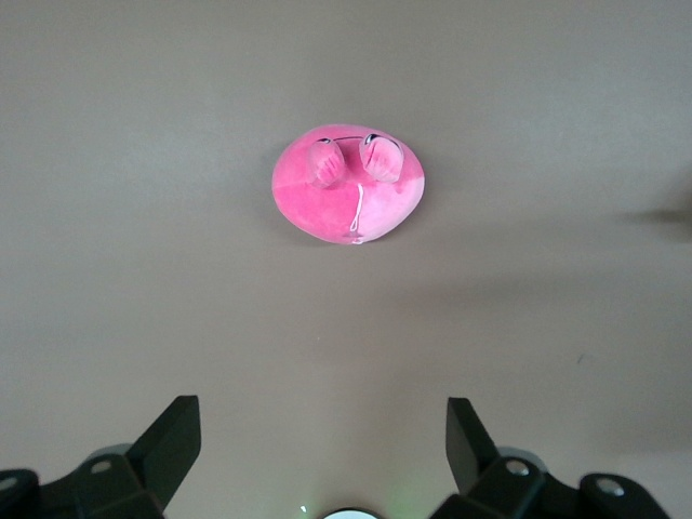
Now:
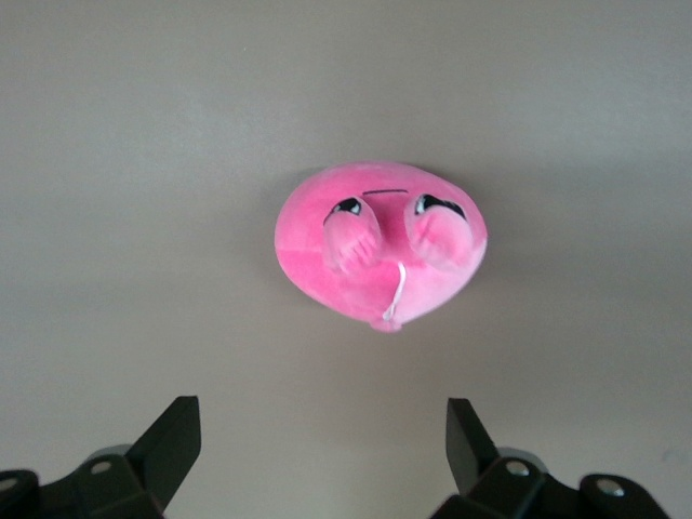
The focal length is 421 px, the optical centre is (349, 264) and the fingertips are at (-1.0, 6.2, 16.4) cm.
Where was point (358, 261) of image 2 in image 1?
[328, 171]
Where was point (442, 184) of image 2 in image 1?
[388, 135]
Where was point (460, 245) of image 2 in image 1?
[392, 158]
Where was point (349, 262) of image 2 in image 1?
[323, 171]
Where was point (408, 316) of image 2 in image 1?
[368, 229]
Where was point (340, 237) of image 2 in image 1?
[316, 155]
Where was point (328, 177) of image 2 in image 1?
[309, 133]
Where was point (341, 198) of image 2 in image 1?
[317, 139]
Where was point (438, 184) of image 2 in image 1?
[384, 133]
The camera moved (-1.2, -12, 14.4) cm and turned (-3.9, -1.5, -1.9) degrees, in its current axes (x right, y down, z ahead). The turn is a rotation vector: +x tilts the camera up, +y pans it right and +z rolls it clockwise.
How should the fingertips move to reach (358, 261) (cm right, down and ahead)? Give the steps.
In image 1: (328, 171)
Lens distortion: small
Without the rotation = (328, 171) rotated by (3.9, 1.5, 1.9) degrees = (342, 140)
Shift in y = 140 − 261 = -121 px
Pixels from centre = 140 − 264 = -124 px
Depth = (focal length × move down − pixels from centre × move ahead) ÷ shift = (421 × (-12) − (-124) × 14.4) ÷ (-121) = (-5052 − (-1785.6)) ÷ (-121) = -3266.4 ÷ (-121) = 27.0 cm
Right of the camera = (x − centre x) × depth ÷ focal length = (358 − 349) × 27.0 ÷ 421 = 0.6 cm
Down from the camera = (y − centre y) × depth ÷ focal length = (261 − 264) × 27.0 ÷ 421 = -0.2 cm
Offset = (right, down, depth) − fingertips = (0.6, -0.2, 27.0) − (-1.0, 6.2, 16.4) = (1.6, -6.4, 10.6) cm
Between the fingers? no
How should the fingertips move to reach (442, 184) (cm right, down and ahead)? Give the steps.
In image 1: (388, 135)
Lens distortion: small
Without the rotation = (388, 135) rotated by (3.9, 1.5, 1.9) degrees = (405, 104)
Shift in y = 104 − 184 = -80 px
Pixels from centre = 104 − 264 = -160 px
Depth = (focal length × move down − pixels from centre × move ahead) ÷ shift = (421 × (-12) − (-160) × 14.4) ÷ (-80) = (-5052 − (-2304)) ÷ (-80) = -2748 ÷ (-80) = 34.4 cm
Right of the camera = (x − centre x) × depth ÷ focal length = (442 − 349) × 34.4 ÷ 421 = 7.6 cm
Down from the camera = (y − centre y) × depth ÷ focal length = (184 − 264) × 34.4 ÷ 421 = -6.5 cm
Offset = (right, down, depth) − fingertips = (7.6, -6.5, 34.4) − (-1.0, 6.2, 16.4) = (8.6, -12.7, 18.0) cm
Between the fingers? no
